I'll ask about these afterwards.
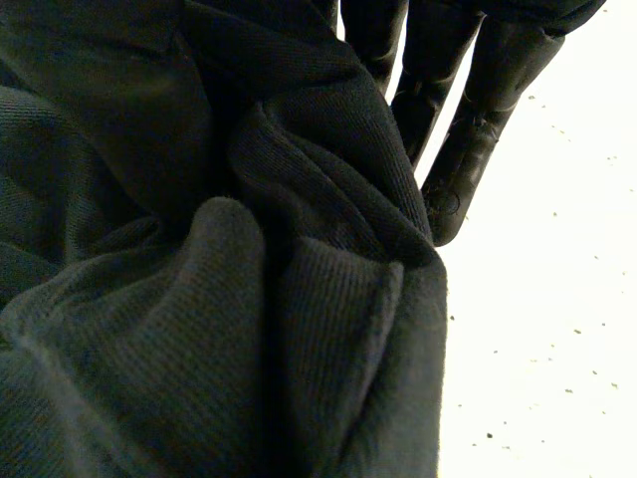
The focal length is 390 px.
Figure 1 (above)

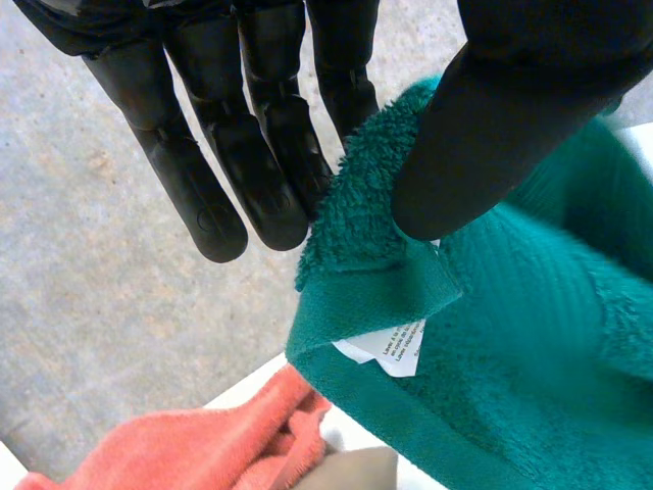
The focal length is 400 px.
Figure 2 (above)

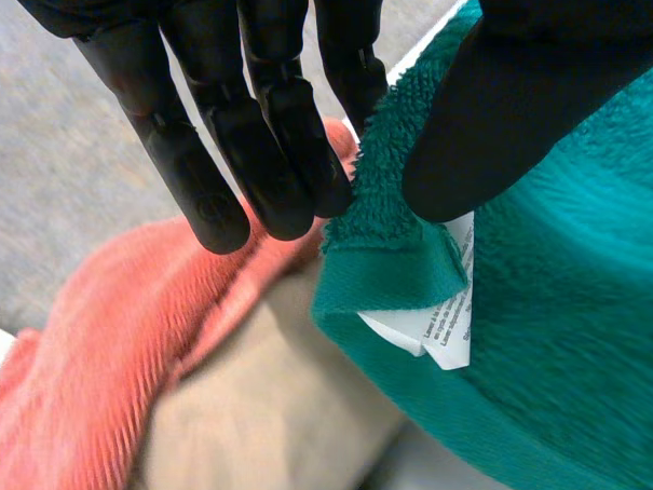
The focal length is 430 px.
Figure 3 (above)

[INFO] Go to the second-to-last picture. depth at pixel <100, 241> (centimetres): 60
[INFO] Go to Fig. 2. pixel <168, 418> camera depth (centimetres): 34
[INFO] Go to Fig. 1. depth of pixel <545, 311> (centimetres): 48
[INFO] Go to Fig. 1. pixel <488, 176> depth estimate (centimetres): 56
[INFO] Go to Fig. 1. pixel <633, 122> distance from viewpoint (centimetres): 58
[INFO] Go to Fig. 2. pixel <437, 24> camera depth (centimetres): 74
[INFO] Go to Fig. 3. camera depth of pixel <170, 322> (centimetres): 16
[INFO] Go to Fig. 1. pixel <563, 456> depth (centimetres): 42
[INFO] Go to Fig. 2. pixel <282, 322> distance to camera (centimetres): 69
